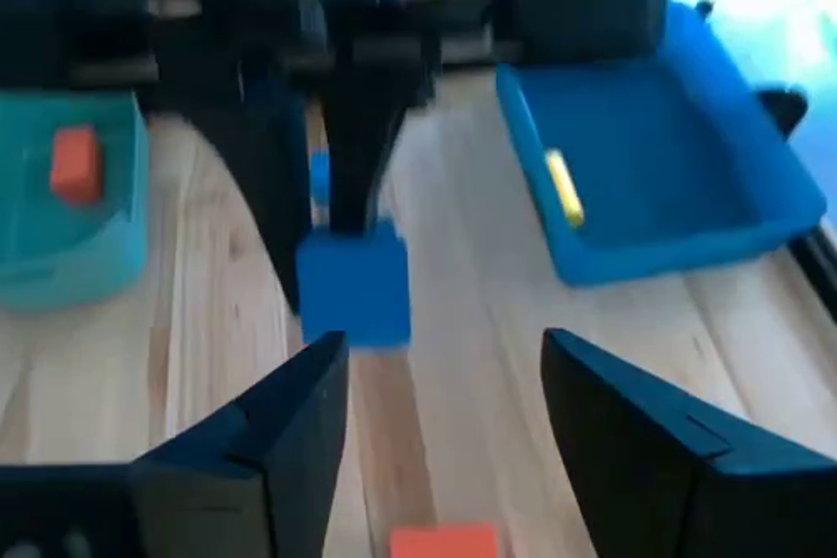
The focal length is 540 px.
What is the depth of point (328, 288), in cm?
15.0
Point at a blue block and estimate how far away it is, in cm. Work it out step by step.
Location: (350, 268)
Opposite edges: (299, 290), (407, 282)
Apparent span = sqrt((407 - 299)**2 + (290 - 282)**2) = 108 px
Actual span ~ 3.0 cm
Distance = focal length * actual span / apparent span = 540 * 3.0 / 108 = 15.0 cm
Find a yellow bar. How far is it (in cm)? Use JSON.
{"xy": [553, 159], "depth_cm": 45.5}
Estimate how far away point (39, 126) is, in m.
0.49
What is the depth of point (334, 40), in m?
0.15
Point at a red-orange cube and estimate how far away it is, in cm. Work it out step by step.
Location: (76, 156)
Opposite edges: (76, 127), (76, 204)
Apparent span = 204 - 127 = 77 px
Actual span ~ 7.0 cm
Distance = focal length * actual span / apparent span = 540 * 7.0 / 77 = 49.1 cm
